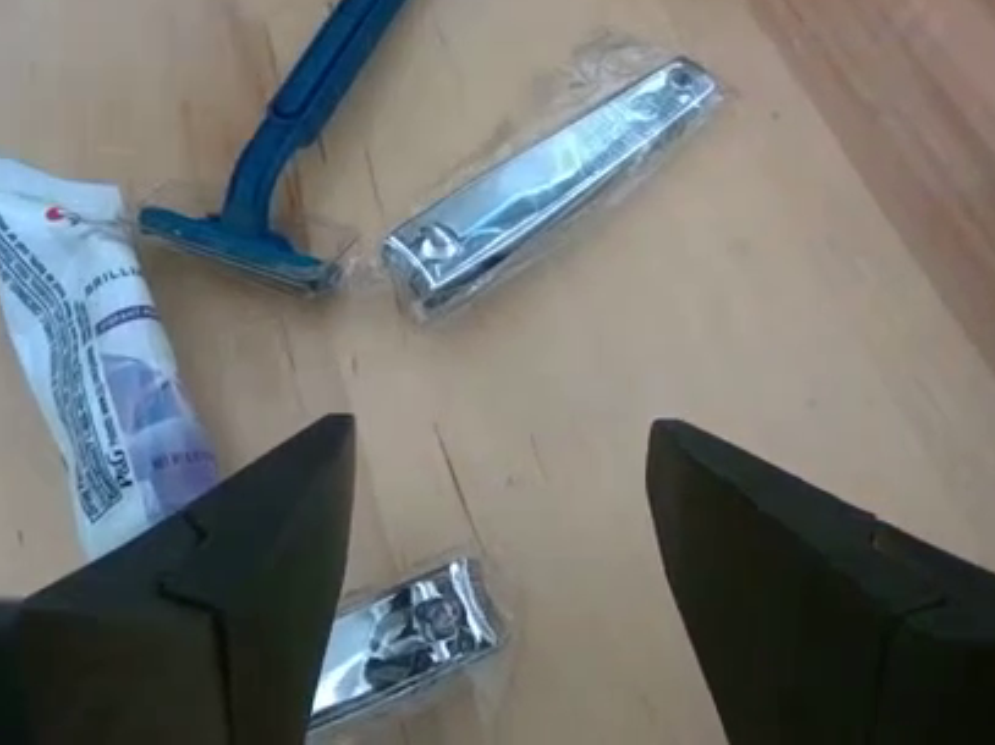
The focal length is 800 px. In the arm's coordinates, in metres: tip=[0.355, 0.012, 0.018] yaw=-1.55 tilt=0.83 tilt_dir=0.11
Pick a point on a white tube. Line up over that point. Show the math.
White tube: pixel (69, 343)
Spot straight below the gripper: (521, 495)
Gap right in the picture ≈ -0.074 m
Gap up in the picture ≈ 0.022 m
Picture right, in the arm's axes = (cos(yaw), sin(yaw)) = (cos(-1.55), sin(-1.55)) = (0.021, -1.000)
Picture up, in the arm's axes = (-sin(yaw), cos(yaw)) = (1.000, 0.021)
Move = gap right × picture right + gap up × picture up = -0.074 × (0.021, -1.000) + 0.022 × (1.000, 0.021) = (0.020, 0.074) m
Target = tip + move = (0.355, 0.012) + (0.020, 0.074) = (0.375, 0.086) m
Length of the move = √(0.020² + 0.074²) = 0.077 m
Lined up already (within 0.02 m)? 0.077 ≥ 0.02, so no
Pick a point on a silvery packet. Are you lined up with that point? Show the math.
Silvery packet: pixel (399, 636)
Spot straight below the gripper: (521, 495)
Gap right in the picture ≈ -0.018 m
Gap up in the picture ≈ -0.023 m
Picture right, in the arm's axes = (cos(yaw), sin(yaw)) = (cos(-1.55), sin(-1.55)) = (0.021, -1.000)
Picture up, in the arm's axes = (-sin(yaw), cos(yaw)) = (1.000, 0.021)
Move = gap right × picture right + gap up × picture up = -0.018 × (0.021, -1.000) + (-0.023) × (1.000, 0.021) = (-0.023, 0.018) m
Target = tip + move = (0.355, 0.012) + (-0.023, 0.018) = (0.332, 0.030) m
Length of the move = √((-0.023)² + 0.018²) = 0.029 m
Lined up (within 0.02 m)? 0.029 ≥ 0.02, so no
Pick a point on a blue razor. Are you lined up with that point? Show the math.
Blue razor: pixel (319, 86)
Spot straight below the gripper: (521, 495)
Gap right in the picture ≈ -0.036 m
Gap up in the picture ≈ 0.078 m
Picture right, in the arm's axes = (cos(yaw), sin(yaw)) = (cos(-1.55), sin(-1.55)) = (0.021, -1.000)
Picture up, in the arm's axes = (-sin(yaw), cos(yaw)) = (1.000, 0.021)
Move = gap right × picture right + gap up × picture up = -0.036 × (0.021, -1.000) + 0.078 × (1.000, 0.021) = (0.077, 0.038) m
Target = tip + move = (0.355, 0.012) + (0.077, 0.038) = (0.432, 0.050) m
Length of the move = √(0.077² + 0.038²) = 0.086 m
Lined up (within 0.02 m)? 0.086 ≥ 0.02, so no
